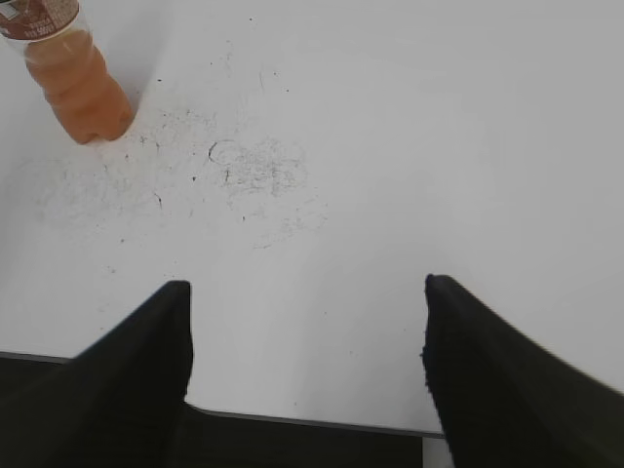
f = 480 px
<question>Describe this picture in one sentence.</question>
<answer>A bottle of orange liquid stands near the edge of a scuffed white surface, with two dark, blurry gripper fingers in the foreground.</answer>
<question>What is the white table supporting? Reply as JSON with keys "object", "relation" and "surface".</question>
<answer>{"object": "bottle", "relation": "on", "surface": "white table"}</answer>
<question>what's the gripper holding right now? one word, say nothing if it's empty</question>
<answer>Nothing</answer>
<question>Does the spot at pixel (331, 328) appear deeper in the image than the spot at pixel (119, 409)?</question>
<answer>yes</answer>
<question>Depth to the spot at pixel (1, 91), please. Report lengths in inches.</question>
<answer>19.2</answer>
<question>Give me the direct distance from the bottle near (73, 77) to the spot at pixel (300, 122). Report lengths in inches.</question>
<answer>7.5</answer>
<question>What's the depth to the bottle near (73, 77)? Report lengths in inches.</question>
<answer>14.7</answer>
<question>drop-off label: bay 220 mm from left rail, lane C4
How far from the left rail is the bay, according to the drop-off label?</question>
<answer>220 mm</answer>
